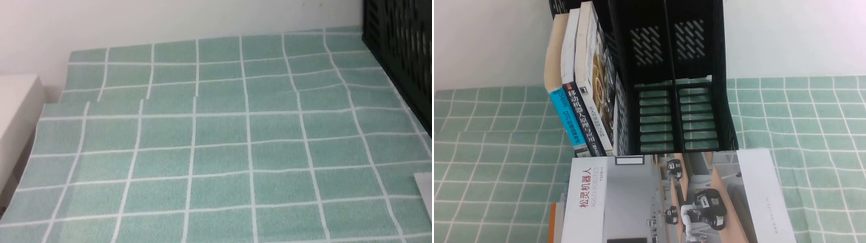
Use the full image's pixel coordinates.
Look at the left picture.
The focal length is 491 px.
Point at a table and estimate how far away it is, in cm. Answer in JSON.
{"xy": [218, 223], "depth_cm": 35.3}
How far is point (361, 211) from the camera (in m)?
0.357
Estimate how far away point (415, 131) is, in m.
0.429
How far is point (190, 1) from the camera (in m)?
0.545
